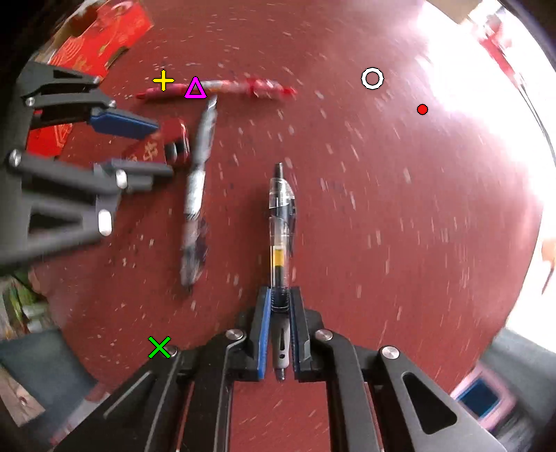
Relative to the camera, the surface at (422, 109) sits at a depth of 0.129 m.
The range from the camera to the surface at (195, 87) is 0.124 m.
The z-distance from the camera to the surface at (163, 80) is 0.133 m.
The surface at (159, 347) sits 0.137 m from the camera.
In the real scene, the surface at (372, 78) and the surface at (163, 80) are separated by 0.182 m, point to point.
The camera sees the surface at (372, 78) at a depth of 0.130 m.
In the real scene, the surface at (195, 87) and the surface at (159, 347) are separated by 0.205 m, point to point.
